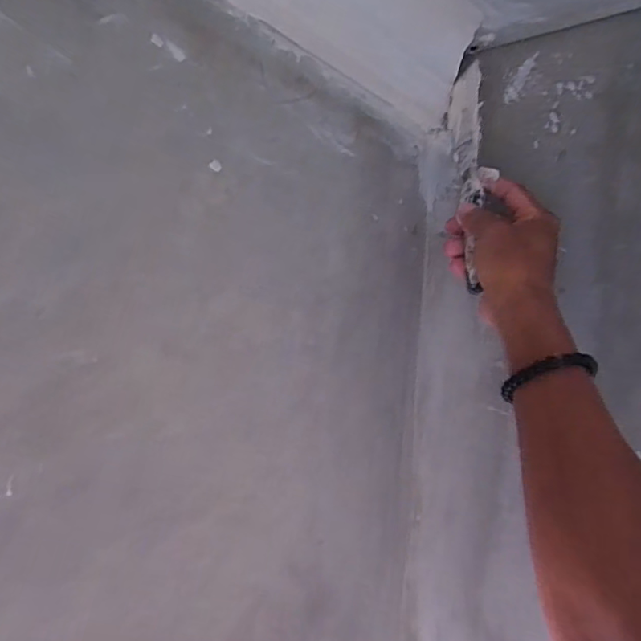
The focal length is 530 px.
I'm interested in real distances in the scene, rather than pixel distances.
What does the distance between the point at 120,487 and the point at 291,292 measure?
17.0cm

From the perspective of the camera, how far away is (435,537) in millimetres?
516

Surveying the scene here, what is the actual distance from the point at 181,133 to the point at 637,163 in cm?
35.5

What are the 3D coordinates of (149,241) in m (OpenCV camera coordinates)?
(-0.092, -0.042, 0.282)

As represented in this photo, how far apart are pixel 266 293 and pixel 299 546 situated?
196mm

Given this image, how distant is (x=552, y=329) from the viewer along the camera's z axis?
35.5 centimetres

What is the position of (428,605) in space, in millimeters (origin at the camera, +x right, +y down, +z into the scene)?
(106, 281, 518)

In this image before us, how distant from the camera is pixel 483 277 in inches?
15.86

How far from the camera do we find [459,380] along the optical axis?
0.510 m

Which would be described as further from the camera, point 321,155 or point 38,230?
point 321,155

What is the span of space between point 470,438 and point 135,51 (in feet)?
1.364

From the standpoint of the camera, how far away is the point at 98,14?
257 millimetres

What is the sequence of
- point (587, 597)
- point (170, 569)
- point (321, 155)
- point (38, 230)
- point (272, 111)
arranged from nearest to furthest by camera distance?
point (38, 230)
point (587, 597)
point (170, 569)
point (272, 111)
point (321, 155)

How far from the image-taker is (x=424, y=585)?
1.706 feet

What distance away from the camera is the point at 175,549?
30.9cm

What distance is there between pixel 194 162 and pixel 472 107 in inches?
11.19

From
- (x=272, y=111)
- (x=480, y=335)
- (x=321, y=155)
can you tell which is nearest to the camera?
(x=272, y=111)

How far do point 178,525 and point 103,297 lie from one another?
143mm

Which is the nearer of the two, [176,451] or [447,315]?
[176,451]

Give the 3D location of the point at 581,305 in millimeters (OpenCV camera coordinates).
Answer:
(218, -12, 439)

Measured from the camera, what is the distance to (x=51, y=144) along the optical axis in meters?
0.242

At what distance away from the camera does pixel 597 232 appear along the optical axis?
0.434m

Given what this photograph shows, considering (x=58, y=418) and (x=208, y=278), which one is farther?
(x=208, y=278)
